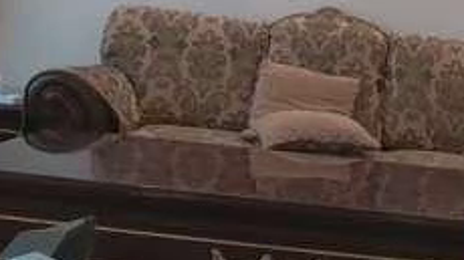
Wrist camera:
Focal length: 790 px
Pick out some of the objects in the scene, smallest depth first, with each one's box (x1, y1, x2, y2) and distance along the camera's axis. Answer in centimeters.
1. beige throw pillow: [252, 111, 379, 153]; 291.4 cm
2. beige throw pillow: [250, 60, 359, 125]; 344.0 cm

